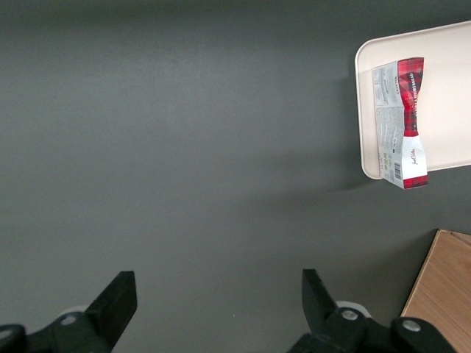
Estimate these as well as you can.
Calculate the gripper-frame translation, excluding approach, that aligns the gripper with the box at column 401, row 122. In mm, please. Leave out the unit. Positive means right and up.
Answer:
286, 96
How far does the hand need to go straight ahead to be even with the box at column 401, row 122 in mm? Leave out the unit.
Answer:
327
